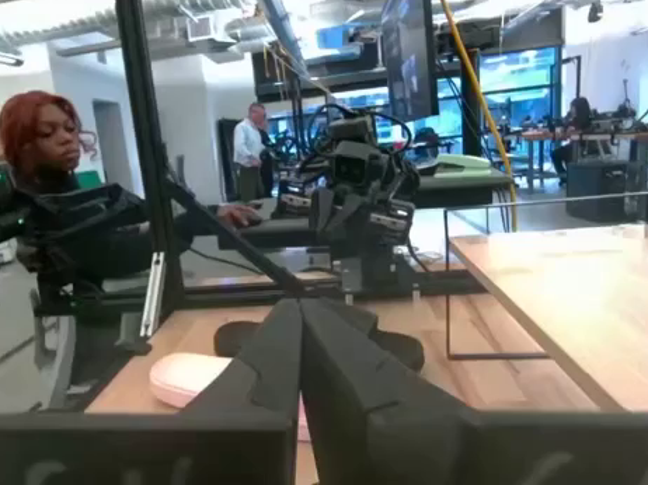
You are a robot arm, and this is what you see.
| jaw tip to the pink slide distance | 44 cm |
